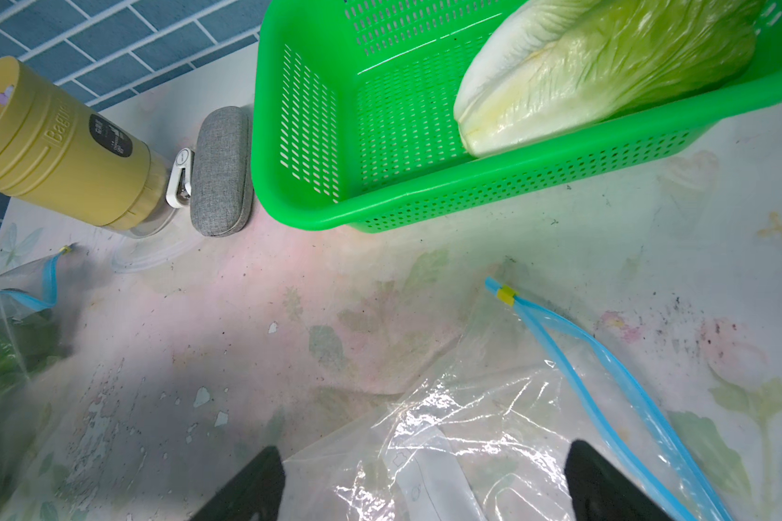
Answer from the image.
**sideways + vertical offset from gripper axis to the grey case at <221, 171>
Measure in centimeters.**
left: 22.7, then up: 2.8

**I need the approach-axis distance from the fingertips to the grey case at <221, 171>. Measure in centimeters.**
30.8

